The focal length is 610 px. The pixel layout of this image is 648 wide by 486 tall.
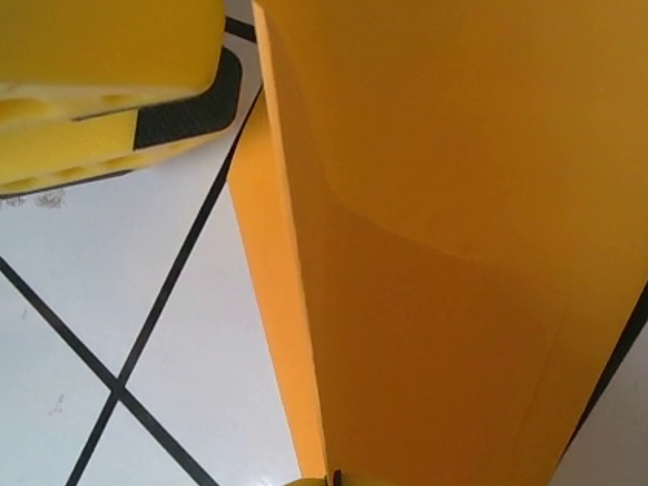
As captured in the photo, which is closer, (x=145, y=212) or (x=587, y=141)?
(x=587, y=141)

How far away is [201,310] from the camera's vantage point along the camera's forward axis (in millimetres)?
152

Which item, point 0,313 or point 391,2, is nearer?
point 391,2

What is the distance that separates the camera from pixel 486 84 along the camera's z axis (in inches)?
4.70

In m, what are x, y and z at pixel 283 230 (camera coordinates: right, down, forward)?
(-0.009, -0.003, 0.138)

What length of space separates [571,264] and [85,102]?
8.2cm

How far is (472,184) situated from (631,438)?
0.172 feet

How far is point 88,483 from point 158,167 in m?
0.089

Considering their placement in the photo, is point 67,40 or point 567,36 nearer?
point 67,40

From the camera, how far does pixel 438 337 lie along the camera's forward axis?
111mm

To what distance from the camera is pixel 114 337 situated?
0.548 ft

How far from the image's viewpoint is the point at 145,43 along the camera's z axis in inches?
3.24

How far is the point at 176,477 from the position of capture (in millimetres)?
145

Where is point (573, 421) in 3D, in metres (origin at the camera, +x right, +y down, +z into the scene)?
(0.042, 0.030, 0.101)

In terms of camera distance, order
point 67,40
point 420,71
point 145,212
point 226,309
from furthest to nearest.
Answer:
point 145,212 → point 226,309 → point 420,71 → point 67,40

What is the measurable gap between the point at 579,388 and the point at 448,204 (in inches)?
1.63

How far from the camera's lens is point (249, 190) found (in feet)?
0.487

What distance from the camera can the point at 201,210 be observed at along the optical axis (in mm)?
159

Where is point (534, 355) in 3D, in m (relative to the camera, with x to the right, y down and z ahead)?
(0.037, 0.020, 0.105)

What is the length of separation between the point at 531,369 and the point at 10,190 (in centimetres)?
11.6

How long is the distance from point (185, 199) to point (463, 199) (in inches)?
3.06

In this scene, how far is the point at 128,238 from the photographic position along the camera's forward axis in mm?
172

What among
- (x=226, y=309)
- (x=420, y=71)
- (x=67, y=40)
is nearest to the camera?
(x=67, y=40)
